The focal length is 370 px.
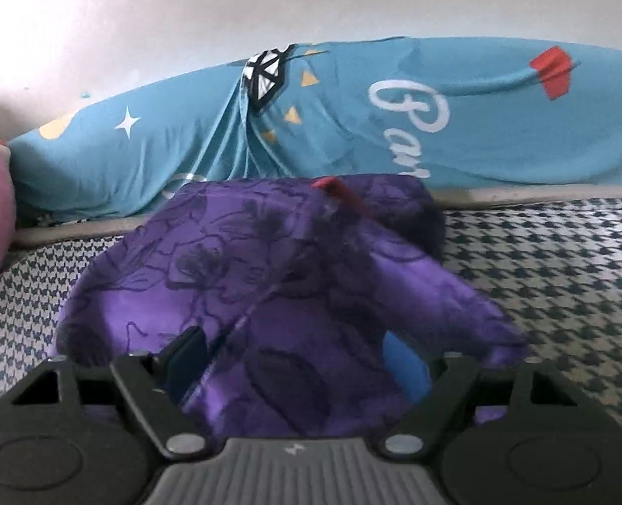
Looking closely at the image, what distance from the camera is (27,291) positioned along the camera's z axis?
15.94 inches

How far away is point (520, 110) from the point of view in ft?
1.09

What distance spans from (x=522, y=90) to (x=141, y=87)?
483mm

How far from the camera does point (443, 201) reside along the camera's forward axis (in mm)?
370

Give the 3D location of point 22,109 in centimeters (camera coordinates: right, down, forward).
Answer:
(-58.1, -29.0, 53.7)

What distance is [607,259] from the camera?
10.21 inches

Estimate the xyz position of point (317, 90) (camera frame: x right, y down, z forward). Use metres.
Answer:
(0.009, -0.176, 0.375)

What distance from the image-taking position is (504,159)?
1.161ft

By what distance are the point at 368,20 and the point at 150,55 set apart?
1.042 ft

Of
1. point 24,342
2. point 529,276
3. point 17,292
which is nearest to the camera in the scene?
point 529,276

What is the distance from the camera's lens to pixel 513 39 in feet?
1.05

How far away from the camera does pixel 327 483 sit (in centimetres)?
4.8

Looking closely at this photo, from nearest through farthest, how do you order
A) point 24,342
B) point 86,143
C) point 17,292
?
point 24,342
point 17,292
point 86,143

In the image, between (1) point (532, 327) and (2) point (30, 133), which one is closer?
(1) point (532, 327)

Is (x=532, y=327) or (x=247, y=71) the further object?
(x=247, y=71)

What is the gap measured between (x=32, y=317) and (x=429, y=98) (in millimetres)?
531

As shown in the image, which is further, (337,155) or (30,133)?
(30,133)

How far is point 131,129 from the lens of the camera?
1.439ft

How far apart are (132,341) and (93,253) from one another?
13.46 inches

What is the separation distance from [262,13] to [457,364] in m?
0.47

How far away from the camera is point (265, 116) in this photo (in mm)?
395

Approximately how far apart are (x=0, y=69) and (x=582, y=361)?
3.221 feet

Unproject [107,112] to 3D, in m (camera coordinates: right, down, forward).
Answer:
(-0.289, -0.201, 0.444)
